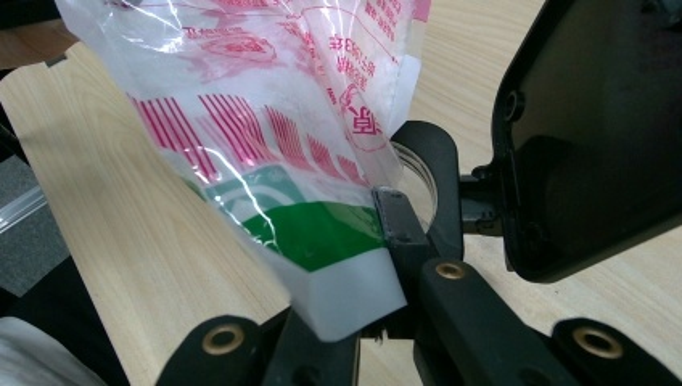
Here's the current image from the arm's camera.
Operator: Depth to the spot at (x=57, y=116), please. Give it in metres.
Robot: 0.322 meters.
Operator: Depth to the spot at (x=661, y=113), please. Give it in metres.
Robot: 0.061 meters.
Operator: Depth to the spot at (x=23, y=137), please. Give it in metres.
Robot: 0.314 meters.
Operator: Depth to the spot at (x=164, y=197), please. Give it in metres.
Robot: 0.254 meters.
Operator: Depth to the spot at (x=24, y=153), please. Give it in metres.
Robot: 0.303 meters.
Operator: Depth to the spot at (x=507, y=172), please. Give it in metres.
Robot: 0.118 meters.
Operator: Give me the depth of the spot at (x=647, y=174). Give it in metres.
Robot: 0.063 meters.
